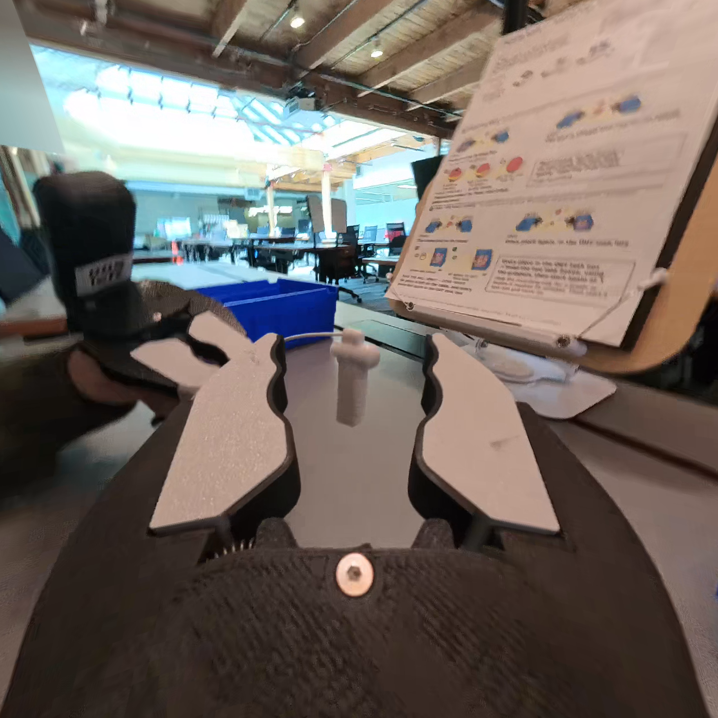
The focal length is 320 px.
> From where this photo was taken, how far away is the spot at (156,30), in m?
3.824 m.
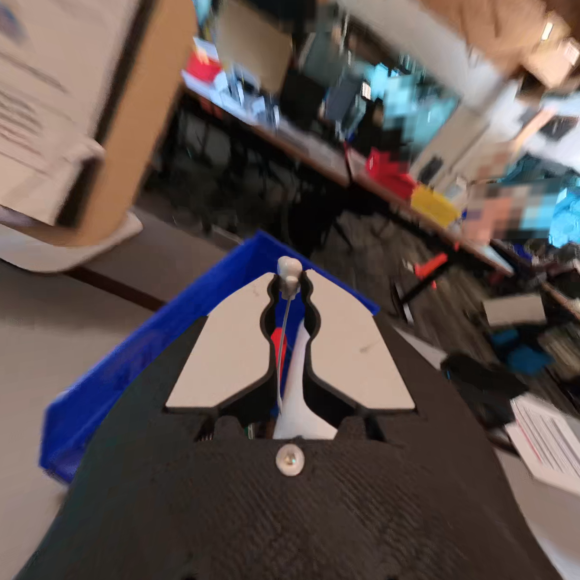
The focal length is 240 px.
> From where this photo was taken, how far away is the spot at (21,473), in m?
0.170 m.
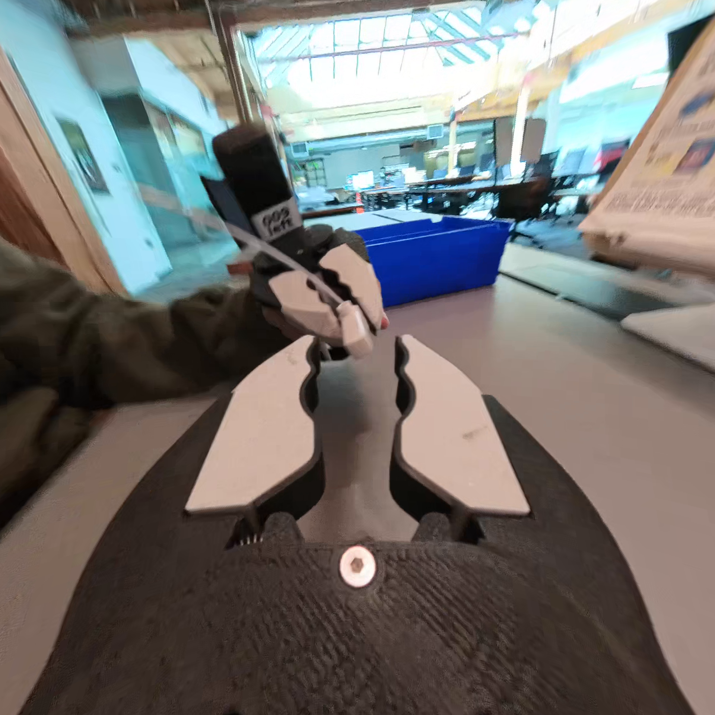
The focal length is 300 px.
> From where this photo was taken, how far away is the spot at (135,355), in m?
0.324 m.
